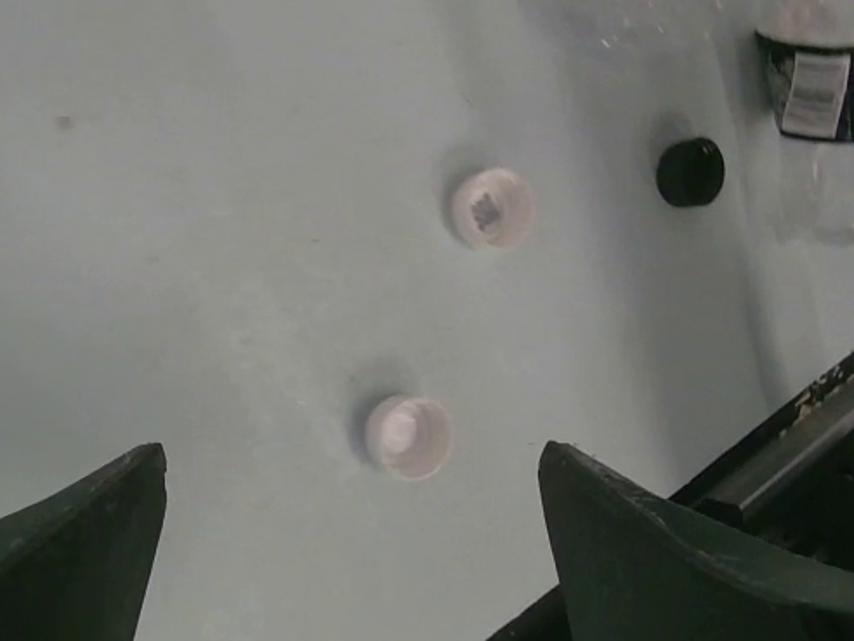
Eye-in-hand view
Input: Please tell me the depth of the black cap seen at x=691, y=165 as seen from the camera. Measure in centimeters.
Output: 30 cm, roughly.
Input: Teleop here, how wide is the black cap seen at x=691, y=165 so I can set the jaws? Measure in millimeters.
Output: Something like 31 mm.
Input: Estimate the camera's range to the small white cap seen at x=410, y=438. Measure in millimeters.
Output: About 263 mm from the camera.
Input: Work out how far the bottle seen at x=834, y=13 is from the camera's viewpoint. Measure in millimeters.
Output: 288 mm, roughly.
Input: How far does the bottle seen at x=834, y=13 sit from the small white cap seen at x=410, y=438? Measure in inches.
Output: I'd say 10 in.
